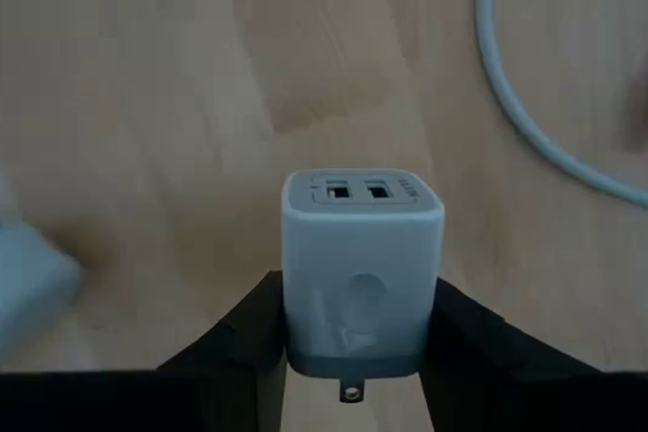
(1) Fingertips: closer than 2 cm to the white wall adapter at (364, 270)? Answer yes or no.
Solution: no
